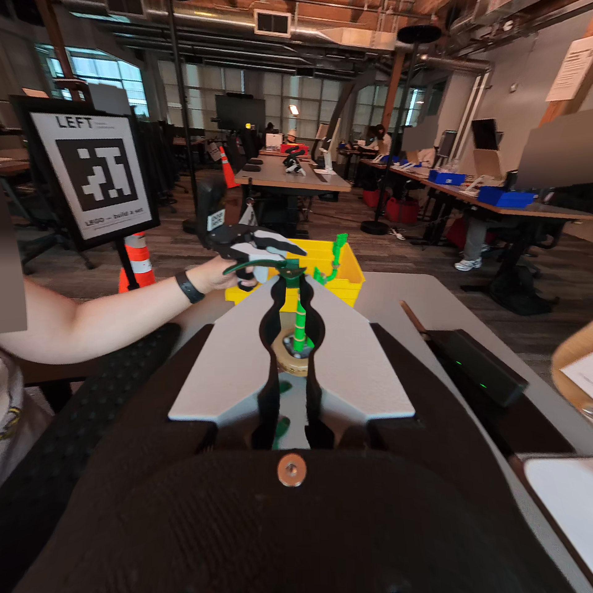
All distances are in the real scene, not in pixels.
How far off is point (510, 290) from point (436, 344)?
6.822ft

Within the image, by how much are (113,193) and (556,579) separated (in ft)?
2.840

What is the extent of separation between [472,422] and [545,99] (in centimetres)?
694.3

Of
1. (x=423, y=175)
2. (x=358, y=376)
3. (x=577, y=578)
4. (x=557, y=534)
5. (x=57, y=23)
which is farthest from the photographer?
(x=57, y=23)

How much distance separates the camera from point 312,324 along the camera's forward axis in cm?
10.2

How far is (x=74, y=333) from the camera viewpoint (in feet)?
1.247

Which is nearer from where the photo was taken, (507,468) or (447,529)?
(447,529)

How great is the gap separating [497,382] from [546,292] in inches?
106.16

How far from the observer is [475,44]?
4952mm

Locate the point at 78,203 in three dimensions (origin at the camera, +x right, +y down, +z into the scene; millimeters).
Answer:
(-517, -221, 591)

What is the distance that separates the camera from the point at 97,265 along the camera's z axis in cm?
206.3

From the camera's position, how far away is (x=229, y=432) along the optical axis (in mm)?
60

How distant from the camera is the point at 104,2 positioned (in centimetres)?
432.6

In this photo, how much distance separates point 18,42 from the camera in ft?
15.195

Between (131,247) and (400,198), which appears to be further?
(400,198)

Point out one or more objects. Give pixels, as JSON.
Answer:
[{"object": "yellow bin", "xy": [346, 272]}]

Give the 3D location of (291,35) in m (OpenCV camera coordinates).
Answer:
(-0.094, -5.121, 4.874)

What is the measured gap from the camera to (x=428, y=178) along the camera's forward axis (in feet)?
8.976
